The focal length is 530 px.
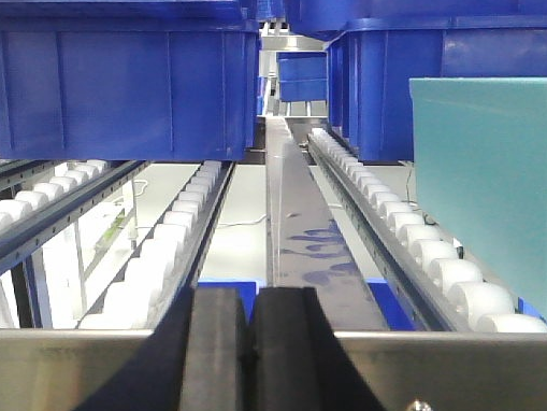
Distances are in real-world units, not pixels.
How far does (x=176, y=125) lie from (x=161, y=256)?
33.1 centimetres

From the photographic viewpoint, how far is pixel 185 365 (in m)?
0.09

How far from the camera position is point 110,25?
0.60 metres

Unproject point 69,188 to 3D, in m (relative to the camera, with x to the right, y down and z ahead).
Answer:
(-0.228, -0.018, 0.582)

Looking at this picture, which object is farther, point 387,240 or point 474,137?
point 387,240

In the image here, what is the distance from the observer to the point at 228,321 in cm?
10.0

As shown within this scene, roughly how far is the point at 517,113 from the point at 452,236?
134 mm

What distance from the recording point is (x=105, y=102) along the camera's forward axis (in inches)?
24.92

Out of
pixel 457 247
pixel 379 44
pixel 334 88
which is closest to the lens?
pixel 457 247

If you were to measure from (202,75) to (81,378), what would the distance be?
1.656ft

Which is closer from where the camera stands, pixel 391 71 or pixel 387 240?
pixel 387 240

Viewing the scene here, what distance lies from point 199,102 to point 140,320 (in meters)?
0.41

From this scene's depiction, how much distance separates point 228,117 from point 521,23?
349 millimetres

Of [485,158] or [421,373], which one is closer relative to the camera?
[421,373]

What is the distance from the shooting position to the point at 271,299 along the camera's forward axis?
0.10 meters

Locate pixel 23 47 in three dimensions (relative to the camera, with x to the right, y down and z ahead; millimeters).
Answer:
(-301, -189, 614)

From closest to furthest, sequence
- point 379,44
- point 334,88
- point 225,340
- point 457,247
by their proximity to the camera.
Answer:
point 225,340 < point 457,247 < point 379,44 < point 334,88

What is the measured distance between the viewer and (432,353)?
173 mm

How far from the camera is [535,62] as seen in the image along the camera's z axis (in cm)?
62.2

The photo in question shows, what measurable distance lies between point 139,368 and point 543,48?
2.162 ft

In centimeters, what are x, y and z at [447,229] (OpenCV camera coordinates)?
(12.6, 1.7, 40.1)

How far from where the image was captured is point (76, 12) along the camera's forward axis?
0.56 meters

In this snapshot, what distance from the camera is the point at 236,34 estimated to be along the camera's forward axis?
0.61 m
